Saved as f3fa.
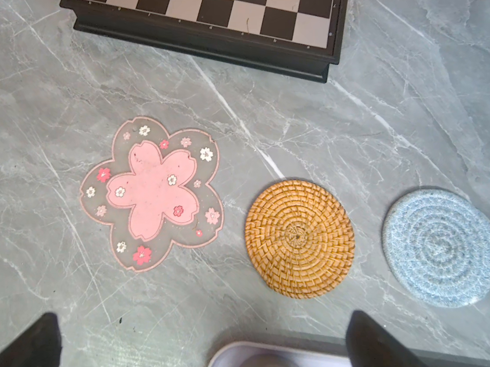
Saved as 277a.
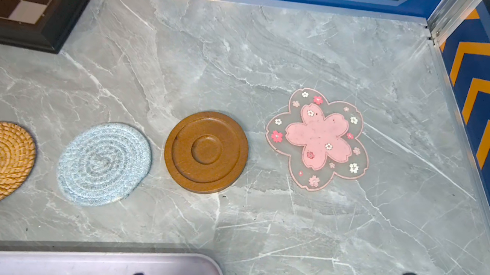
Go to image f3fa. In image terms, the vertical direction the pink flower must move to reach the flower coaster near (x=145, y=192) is up.
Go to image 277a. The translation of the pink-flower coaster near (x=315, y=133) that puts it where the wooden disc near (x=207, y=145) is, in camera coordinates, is 15.5 cm to the left, 1.7 cm down and 3.1 cm back.
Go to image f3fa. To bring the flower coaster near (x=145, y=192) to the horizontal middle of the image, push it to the right.
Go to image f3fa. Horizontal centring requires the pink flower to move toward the right.
